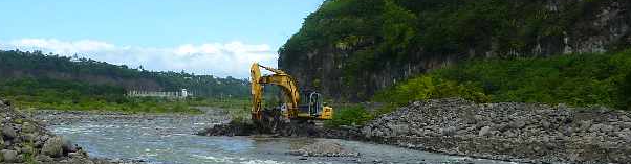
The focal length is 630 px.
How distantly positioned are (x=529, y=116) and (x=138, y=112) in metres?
56.0

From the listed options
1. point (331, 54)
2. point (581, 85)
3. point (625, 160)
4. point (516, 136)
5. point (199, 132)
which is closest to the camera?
point (625, 160)

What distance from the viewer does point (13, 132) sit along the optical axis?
13735 millimetres

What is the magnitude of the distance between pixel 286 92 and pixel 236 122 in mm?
3322

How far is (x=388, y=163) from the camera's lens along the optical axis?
66.9 ft

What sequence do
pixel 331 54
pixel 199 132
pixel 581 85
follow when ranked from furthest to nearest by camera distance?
pixel 331 54, pixel 199 132, pixel 581 85

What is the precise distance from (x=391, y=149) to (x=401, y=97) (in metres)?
13.2

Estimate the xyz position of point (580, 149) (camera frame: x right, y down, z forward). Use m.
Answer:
(8.30, 2.16, 20.50)

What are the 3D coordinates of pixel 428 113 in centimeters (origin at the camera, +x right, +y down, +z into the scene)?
(567, 161, 3247)

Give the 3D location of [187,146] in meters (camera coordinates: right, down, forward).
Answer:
(-5.50, 2.78, 26.56)

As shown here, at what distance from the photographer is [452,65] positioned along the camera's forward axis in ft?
169

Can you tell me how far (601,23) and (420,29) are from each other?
831 inches

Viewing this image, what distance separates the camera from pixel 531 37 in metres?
44.6

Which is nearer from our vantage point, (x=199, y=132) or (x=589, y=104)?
(x=589, y=104)

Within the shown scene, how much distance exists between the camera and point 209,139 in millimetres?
31475

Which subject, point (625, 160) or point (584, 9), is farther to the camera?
point (584, 9)

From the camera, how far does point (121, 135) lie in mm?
33794

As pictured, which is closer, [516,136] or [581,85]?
[516,136]

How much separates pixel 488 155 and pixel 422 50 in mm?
34708

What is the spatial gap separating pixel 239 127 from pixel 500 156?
16627 millimetres

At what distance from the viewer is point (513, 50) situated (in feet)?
151

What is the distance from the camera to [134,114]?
67840mm

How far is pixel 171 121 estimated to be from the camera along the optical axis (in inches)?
2093
